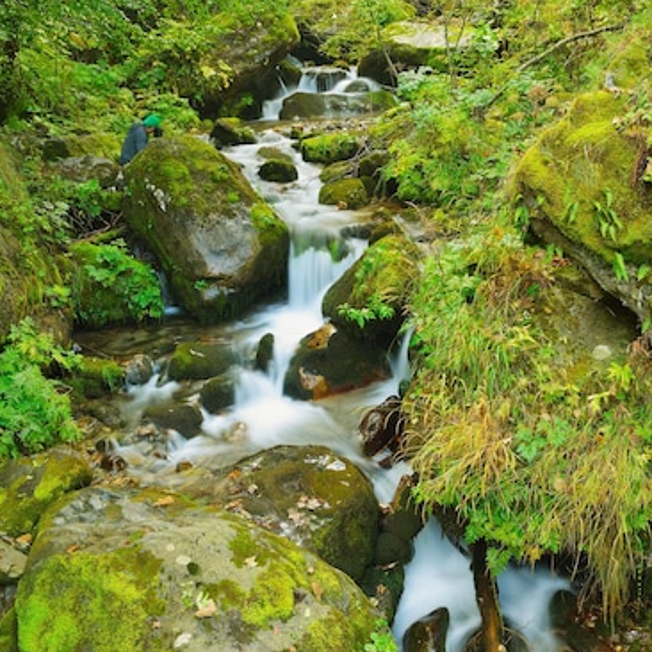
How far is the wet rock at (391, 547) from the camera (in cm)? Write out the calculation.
Endpoints: (375, 549), (413, 549)
Real span ≈ 31.1 cm
Span in pixels = 413 − 375 = 38 px
Focal length ≈ 650 px
Distance = focal length × real span ÷ span in pixels = 650 × 31.1 ÷ 38 = 532.0 cm
